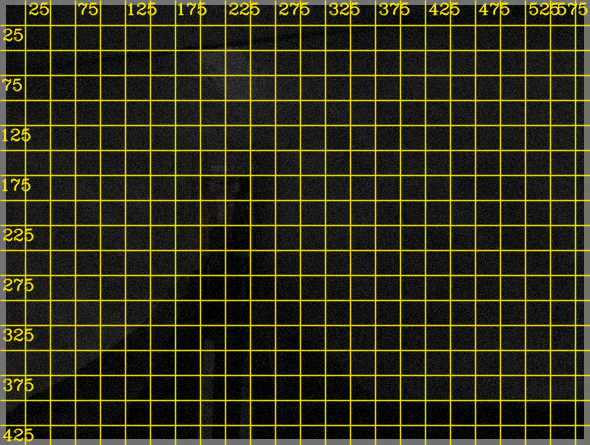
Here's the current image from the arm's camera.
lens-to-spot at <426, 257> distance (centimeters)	14.2
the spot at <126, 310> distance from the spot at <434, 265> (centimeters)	7.8
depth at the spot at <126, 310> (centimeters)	15.9
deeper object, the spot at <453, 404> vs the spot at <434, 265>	spot at <434, 265>
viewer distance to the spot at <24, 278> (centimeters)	16.2
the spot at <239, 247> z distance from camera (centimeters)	14.0
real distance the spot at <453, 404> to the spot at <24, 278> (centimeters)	15.1
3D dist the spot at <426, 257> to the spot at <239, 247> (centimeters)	4.2
